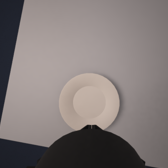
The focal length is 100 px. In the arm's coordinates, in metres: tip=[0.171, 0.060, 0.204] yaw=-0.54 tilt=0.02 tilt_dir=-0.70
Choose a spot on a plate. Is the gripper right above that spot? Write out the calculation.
Plate: at (88, 101)
Spot straight below the gripper: (90, 100)
Offset right in the picture ≈ -0.005 m
Offset up in the picture ≈ -0.003 m
Picture right, in the arm's axes = (cos(yaw), sin(yaw)) = (cos(-0.54), sin(-0.54)) = (0.858, -0.514)
Picture up, in the arm's axes = (-sin(yaw), cos(yaw)) = (0.514, 0.858)
Move = offset right × picture right + offset up × picture up = -0.005 × (0.858, -0.514) + (-0.003) × (0.514, 0.858) = (-0.006, 0.000) m
New position = tip + move = (0.171, 0.060) + (-0.006, 0.000) = (0.165, 0.060) m
Distance to move = √((-0.006)² + 0.000²) = 0.006 m
Lined up (within 0.02 m)? 0.006 < 0.02, so yes
